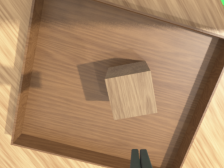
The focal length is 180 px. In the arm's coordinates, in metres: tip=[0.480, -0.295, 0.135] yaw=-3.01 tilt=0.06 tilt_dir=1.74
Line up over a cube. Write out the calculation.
Cube: pixel (130, 90)
Going straight down, the gripper lands at: (132, 101)
Offset right in the image ≈ -0.001 m
Offset up in the image ≈ 0.012 m
Image right, in the arm's axes = (cos(yaw), sin(yaw)) = (cos(-3.01), sin(-3.01)) = (-0.991, -0.131)
Image up, in the arm's axes = (-sin(yaw), cos(yaw)) = (0.131, -0.991)
Move = offset right * image right + offset up * image up = -0.001 * (-0.991, -0.131) + 0.012 * (0.131, -0.991) = (0.003, -0.012) m
Goal = tip + move = (0.480, -0.295) + (0.003, -0.012) = (0.483, -0.307) m
Length of the move = sqrt(0.003^2 + (-0.012)^2) = 0.012 m
Lined up to begin with (within 0.02 m)? 0.012 < 0.02, so yes
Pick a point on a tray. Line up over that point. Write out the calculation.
Tray: pixel (78, 88)
Going straight down, the gripper lands at: (132, 101)
Offset right in the image ≈ -0.072 m
Offset up in the image ≈ -0.007 m (measured parallel to the ground, though from here the point appears above the landing spot)
Image right, in the arm's axes = (cos(yaw), sin(yaw)) = (cos(-3.01), sin(-3.01)) = (-0.991, -0.131)
Image up, in the arm's axes = (-sin(yaw), cos(yaw)) = (0.131, -0.991)
Move = offset right * image right + offset up * image up = -0.072 * (-0.991, -0.131) + (-0.007) * (0.131, -0.991) = (0.070, 0.016) m
Goal = tip + move = (0.480, -0.295) + (0.070, 0.016) = (0.550, -0.279) m
Length of the move = sqrt(0.070^2 + 0.016^2) = 0.072 m
Lined up to begin with (within 0.02 m)? 0.072 >= 0.02, so no
